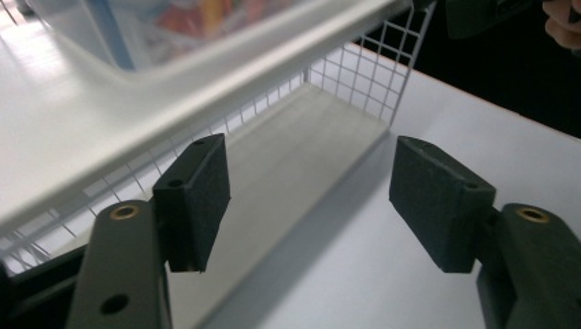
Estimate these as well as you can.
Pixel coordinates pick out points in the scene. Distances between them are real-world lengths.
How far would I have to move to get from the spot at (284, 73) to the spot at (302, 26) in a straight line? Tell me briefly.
It comes to 4 cm.
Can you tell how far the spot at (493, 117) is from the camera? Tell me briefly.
The spot at (493, 117) sits about 46 cm away.
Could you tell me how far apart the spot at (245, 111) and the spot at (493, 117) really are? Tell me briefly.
About 38 cm.
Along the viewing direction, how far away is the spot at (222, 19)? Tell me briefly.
I'd say 16 cm.
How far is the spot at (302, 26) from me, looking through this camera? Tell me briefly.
19 cm from the camera.
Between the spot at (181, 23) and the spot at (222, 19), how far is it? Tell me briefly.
Close to 2 cm.
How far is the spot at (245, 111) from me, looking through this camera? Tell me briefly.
Depth: 42 cm.
